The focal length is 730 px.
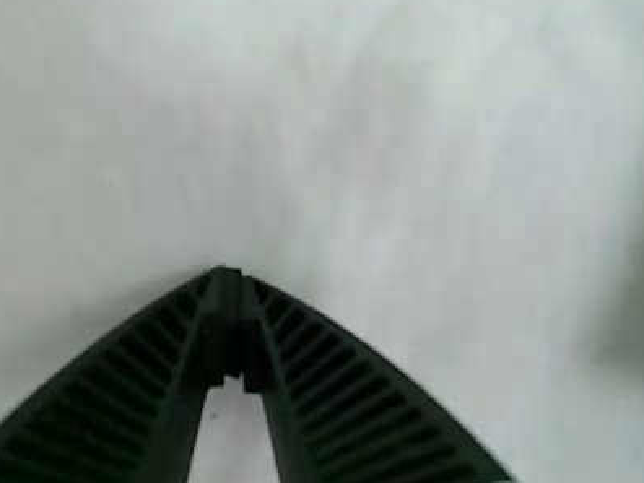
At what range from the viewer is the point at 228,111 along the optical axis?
0.121m

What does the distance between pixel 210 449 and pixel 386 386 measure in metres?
0.044

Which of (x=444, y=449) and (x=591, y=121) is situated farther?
(x=591, y=121)

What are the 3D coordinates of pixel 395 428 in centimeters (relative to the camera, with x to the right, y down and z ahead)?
(0.9, 2.2, 9.1)

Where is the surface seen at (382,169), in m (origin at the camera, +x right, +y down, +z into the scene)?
(0.010, -0.012, 0.122)

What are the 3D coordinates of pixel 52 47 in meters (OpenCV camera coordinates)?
(-0.045, -0.033, 0.120)

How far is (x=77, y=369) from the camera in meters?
0.097

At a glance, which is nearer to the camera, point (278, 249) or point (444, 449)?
point (444, 449)

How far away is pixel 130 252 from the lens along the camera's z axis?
0.124m

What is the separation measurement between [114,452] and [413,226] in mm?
60

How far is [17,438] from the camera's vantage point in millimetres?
86

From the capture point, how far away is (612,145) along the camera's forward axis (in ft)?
0.395

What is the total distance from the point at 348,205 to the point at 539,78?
3.7cm

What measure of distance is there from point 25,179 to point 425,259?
0.227 ft

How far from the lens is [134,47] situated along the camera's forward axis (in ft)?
0.392

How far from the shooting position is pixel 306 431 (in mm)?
92

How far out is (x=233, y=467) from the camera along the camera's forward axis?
5.08 inches

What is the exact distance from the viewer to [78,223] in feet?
0.406

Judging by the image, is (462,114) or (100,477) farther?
(462,114)
